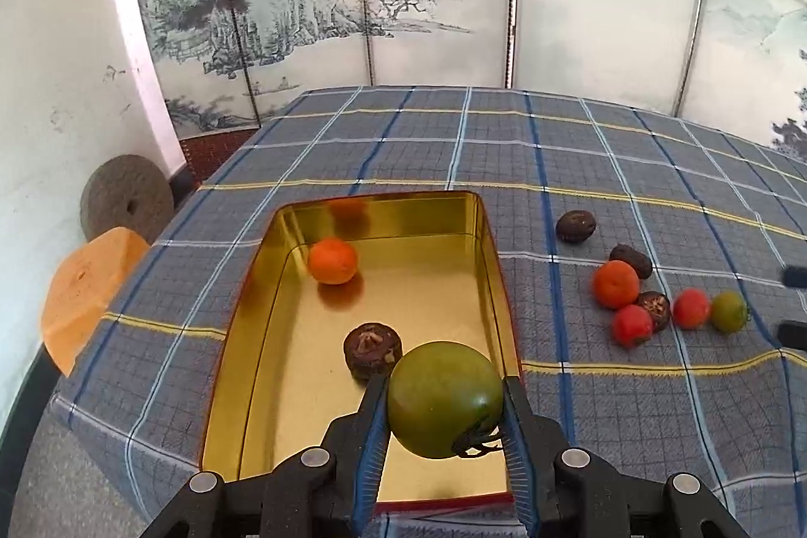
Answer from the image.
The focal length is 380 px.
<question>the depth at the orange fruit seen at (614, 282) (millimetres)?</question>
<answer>Approximately 268 mm</answer>
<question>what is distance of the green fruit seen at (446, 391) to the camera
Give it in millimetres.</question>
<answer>Approximately 105 mm</answer>
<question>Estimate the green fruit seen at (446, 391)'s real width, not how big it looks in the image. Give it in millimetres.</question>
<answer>Approximately 34 mm</answer>
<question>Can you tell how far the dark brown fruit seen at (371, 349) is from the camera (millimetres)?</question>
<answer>Approximately 235 mm</answer>
